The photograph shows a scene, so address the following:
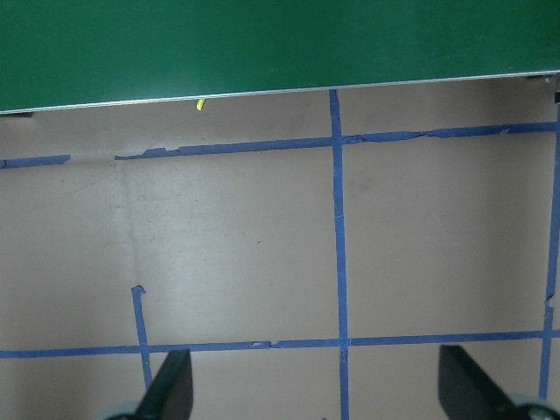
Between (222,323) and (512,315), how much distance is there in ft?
1.132

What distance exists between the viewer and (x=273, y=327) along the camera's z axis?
493 millimetres

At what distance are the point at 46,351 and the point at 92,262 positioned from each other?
140 millimetres

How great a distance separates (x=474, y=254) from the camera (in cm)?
46.4

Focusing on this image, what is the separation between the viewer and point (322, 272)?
0.476 metres

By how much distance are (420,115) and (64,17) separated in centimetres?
36.2

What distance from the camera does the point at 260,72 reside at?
36.3cm

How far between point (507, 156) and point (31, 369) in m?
0.634

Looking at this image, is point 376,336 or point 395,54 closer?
point 395,54

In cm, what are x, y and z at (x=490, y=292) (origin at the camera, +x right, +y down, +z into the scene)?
(24.2, 9.7, 47.2)

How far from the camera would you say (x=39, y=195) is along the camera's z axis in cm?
47.4

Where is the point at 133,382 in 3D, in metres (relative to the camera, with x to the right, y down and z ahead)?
(-0.192, 0.222, 0.516)

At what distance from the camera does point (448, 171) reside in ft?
1.468

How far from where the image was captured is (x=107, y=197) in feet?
1.544

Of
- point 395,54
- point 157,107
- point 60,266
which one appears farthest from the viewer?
point 60,266

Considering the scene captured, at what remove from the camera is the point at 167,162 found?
0.460 metres

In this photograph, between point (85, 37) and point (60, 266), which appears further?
point (60, 266)

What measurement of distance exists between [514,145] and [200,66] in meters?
0.340

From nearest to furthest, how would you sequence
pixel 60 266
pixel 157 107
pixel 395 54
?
pixel 395 54 → pixel 157 107 → pixel 60 266

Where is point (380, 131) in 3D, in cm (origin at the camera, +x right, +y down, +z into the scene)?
(10.6, -8.5, 44.3)

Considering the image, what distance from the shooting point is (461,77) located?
1.164ft

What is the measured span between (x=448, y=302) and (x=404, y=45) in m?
0.295

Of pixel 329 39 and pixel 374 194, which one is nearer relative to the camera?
pixel 329 39
